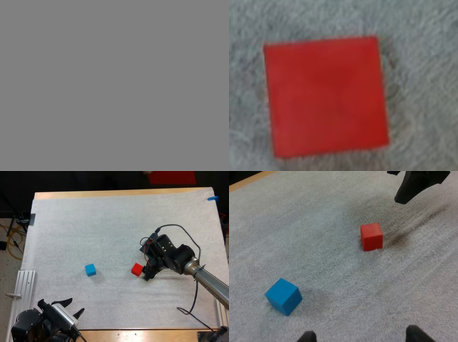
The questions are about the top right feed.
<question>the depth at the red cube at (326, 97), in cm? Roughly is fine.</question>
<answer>It's about 19 centimeters away.</answer>
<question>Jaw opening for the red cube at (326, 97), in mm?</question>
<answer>I'd put it at 37 millimeters.</answer>
